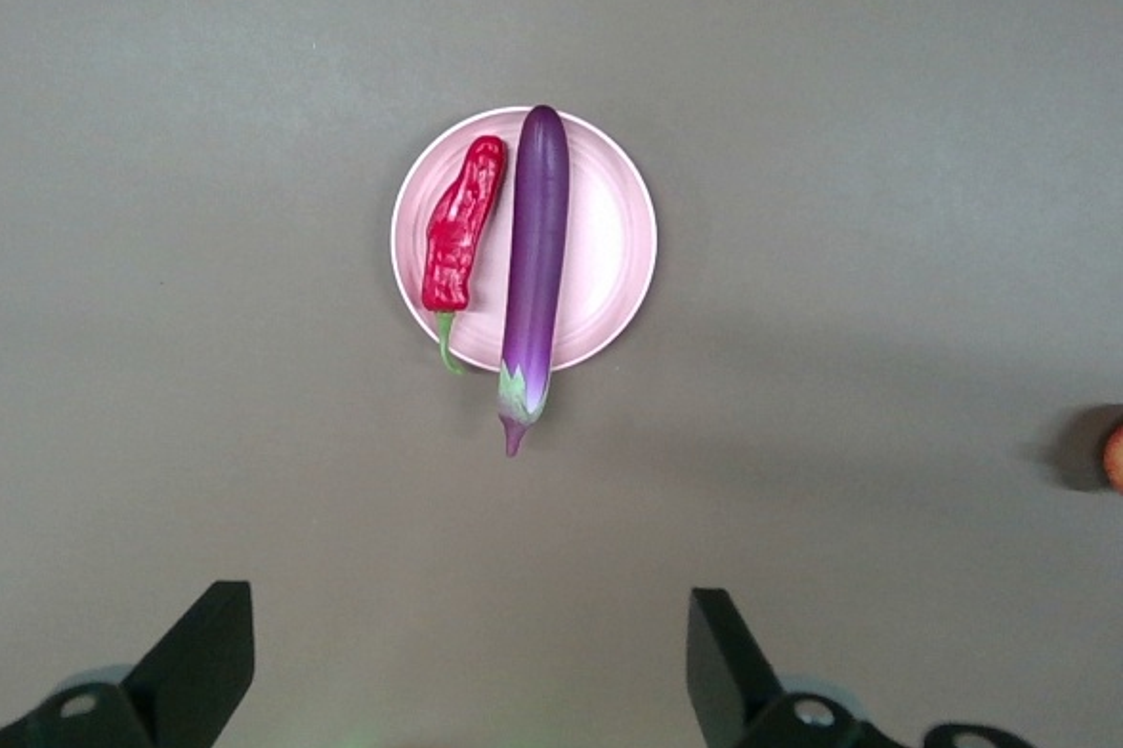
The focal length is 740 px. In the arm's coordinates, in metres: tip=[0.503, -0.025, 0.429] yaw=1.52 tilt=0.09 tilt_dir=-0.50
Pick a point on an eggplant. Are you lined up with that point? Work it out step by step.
Eggplant: at (531, 256)
Where the gripper would land: (523, 351)
Error right in the picture ≈ 0.008 m
Error up in the picture ≈ 0.067 m
Picture right, in the arm's axes = (cos(yaw), sin(yaw)) = (cos(1.52), sin(1.52)) = (0.051, 0.999)
Picture up, in the arm's axes = (-sin(yaw), cos(yaw)) = (-0.999, 0.051)
Move = error right · picture right + error up · picture up = 0.008 · (0.051, 0.999) + 0.067 · (-0.999, 0.051) = (-0.067, 0.011) m
New position = tip + move = (0.503, -0.025) + (-0.067, 0.011) = (0.436, -0.014) m
Distance to move = √((-0.067)² + 0.011²) = 0.068 m
Lined up (within 0.02 m)? 0.068 ≥ 0.02, so no
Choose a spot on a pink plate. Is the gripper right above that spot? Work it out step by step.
Pink plate: at (617, 249)
Where the gripper would land: (523, 351)
Error right in the picture ≈ 0.072 m
Error up in the picture ≈ 0.071 m
Picture right, in the arm's axes = (cos(yaw), sin(yaw)) = (cos(1.52), sin(1.52)) = (0.051, 0.999)
Picture up, in the arm's axes = (-sin(yaw), cos(yaw)) = (-0.999, 0.051)
Move = error right · picture right + error up · picture up = 0.072 · (0.051, 0.999) + 0.071 · (-0.999, 0.051) = (-0.067, 0.076) m
New position = tip + move = (0.503, -0.025) + (-0.067, 0.076) = (0.436, 0.051) m
Distance to move = √((-0.067)² + 0.076²) = 0.101 m
Lined up (within 0.02 m)? 0.101 ≥ 0.02, so no
